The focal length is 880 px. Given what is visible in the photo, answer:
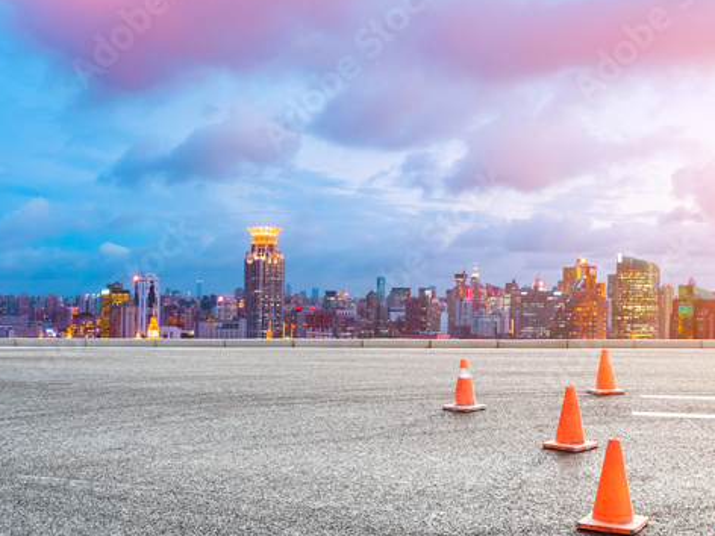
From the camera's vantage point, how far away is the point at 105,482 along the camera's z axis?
698 cm

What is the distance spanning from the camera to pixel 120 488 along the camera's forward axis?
6.76 metres

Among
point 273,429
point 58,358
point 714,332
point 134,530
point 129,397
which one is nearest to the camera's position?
point 134,530

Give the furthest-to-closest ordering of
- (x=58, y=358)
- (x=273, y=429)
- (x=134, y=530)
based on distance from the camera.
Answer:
(x=58, y=358)
(x=273, y=429)
(x=134, y=530)

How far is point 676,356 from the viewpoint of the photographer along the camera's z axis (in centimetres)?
2276

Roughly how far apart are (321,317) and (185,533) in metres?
34.4

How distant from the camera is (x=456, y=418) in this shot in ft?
35.8

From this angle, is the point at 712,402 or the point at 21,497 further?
the point at 712,402

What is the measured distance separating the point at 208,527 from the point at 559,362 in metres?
15.8

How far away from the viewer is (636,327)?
116 feet

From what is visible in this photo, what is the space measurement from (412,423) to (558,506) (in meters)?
4.11

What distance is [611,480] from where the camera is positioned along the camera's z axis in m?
5.92

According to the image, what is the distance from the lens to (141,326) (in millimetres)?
38795

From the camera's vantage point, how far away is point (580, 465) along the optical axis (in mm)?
8069

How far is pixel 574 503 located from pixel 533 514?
1.65 feet

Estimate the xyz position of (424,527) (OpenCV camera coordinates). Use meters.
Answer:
(0.43, 1.71, 5.80)

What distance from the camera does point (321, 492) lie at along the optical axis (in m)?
6.76

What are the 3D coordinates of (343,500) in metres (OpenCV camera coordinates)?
(-0.11, 1.73, 6.53)

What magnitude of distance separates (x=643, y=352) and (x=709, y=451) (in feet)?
53.8

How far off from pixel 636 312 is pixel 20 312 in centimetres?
5372

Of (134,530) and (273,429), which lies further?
(273,429)

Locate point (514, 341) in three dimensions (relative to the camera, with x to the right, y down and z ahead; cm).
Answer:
(475, 231, 2794)
